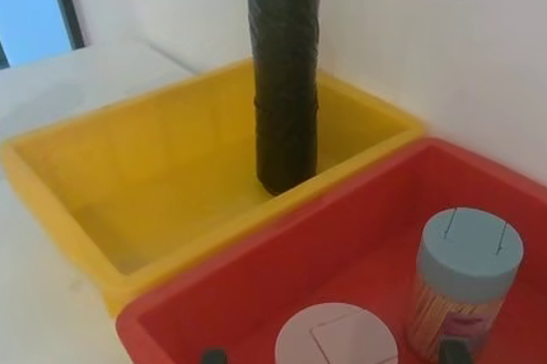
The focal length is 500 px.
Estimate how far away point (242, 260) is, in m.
0.257
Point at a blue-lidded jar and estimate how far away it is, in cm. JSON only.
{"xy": [467, 279], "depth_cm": 23.2}
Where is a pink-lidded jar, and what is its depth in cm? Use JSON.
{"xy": [336, 360], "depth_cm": 19.5}
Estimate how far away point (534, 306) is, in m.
0.316
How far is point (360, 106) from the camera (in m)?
0.375
